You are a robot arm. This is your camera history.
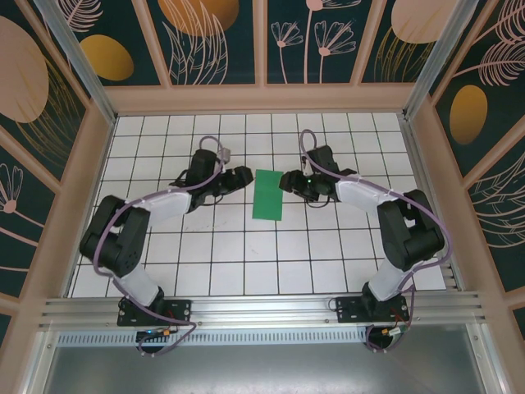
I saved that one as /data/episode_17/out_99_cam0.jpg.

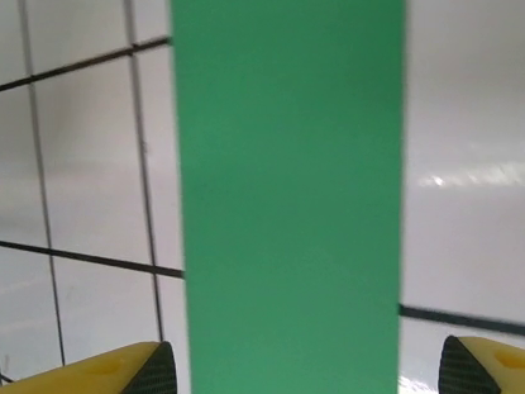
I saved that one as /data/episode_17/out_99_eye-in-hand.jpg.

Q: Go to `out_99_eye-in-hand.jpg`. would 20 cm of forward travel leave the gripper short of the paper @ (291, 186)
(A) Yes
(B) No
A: B
